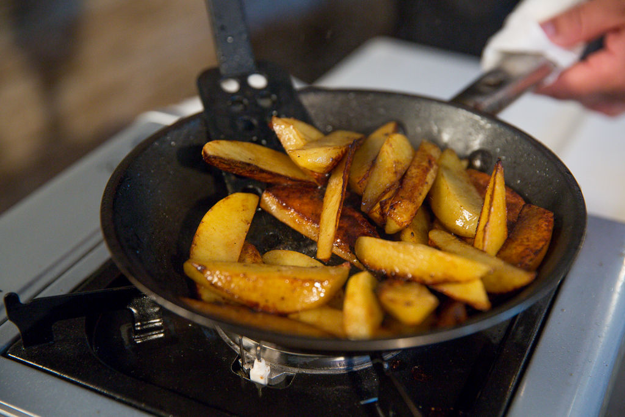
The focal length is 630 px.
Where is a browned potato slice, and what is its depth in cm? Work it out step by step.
Location: (271, 283)
Endpoints: (190, 277), (339, 288)
Size in the image = sqrt((339 - 190)^2 + (288 - 277)^2) = 149 px
Physical size ≈ 7.2 cm
Distance = focal length * physical size / size in the image = 630 * 7.2 / 149 = 30.4 cm
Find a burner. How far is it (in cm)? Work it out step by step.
Location: (290, 359)
Endpoints: (222, 338), (397, 353)
Size in the image = sqrt((397 - 222)^2 + (353 - 338)^2) = 176 px
Physical size ≈ 9.5 cm
Distance = focal length * physical size / size in the image = 630 * 9.5 / 176 = 34.0 cm
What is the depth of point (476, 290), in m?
0.296
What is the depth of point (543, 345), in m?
0.347
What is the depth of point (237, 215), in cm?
36.6
